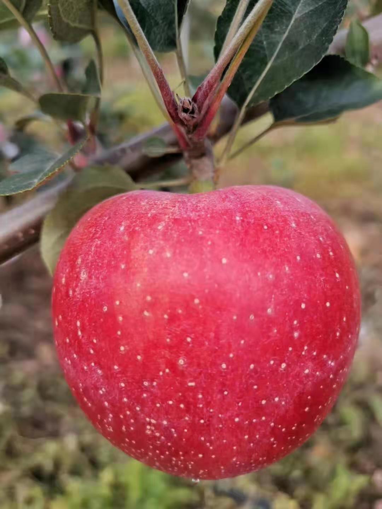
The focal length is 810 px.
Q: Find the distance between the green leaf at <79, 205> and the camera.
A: 25.1 cm
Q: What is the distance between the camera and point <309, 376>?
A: 21.3 cm
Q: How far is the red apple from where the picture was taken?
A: 20.3 cm
